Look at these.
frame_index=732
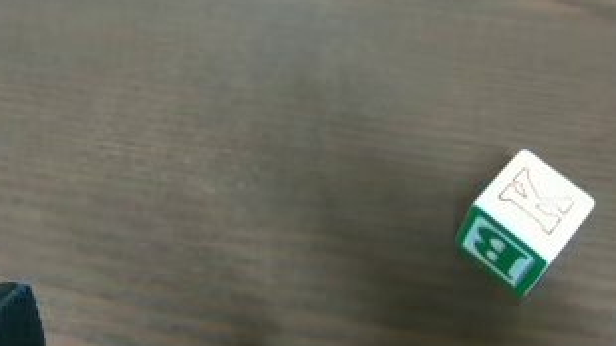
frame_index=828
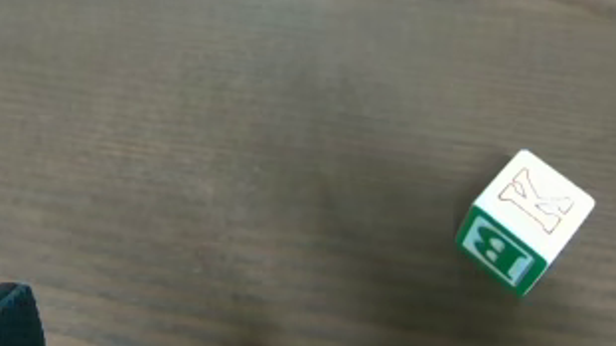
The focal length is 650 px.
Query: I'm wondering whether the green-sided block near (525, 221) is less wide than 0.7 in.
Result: No
